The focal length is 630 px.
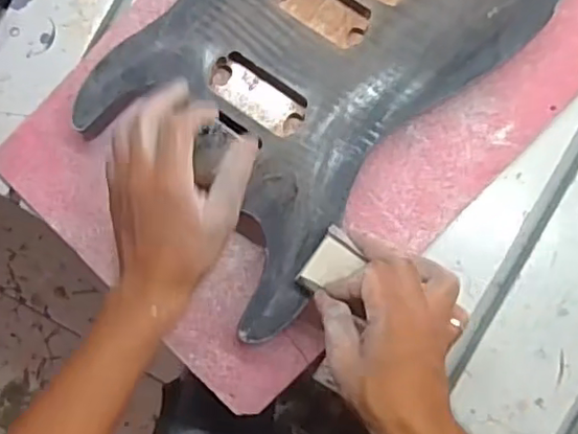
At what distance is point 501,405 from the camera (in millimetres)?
564

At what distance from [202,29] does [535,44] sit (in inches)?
10.99

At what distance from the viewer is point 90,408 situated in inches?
15.22

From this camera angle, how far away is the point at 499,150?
56.7 cm

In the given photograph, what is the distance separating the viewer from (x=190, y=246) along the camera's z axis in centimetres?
42.9

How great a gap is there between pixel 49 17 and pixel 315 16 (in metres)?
0.247

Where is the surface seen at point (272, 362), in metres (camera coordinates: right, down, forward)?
(-0.017, 0.126, 0.548)

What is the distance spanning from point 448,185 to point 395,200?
0.046m

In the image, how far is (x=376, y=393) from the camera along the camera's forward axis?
434 mm

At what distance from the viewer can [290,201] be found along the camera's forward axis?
0.512 m

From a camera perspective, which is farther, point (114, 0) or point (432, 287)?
point (114, 0)

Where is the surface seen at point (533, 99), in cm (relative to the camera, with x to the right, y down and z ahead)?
(20.0, -9.8, 57.0)

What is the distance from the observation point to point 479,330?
1.880 ft

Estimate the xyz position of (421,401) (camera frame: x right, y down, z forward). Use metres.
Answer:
(0.084, 0.121, 0.429)

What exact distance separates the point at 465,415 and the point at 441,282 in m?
0.154

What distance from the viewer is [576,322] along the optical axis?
56.9 cm

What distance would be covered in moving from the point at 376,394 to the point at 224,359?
162 mm

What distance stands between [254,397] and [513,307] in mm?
233

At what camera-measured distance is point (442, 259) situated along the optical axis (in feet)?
1.862

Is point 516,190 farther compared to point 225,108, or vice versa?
point 516,190
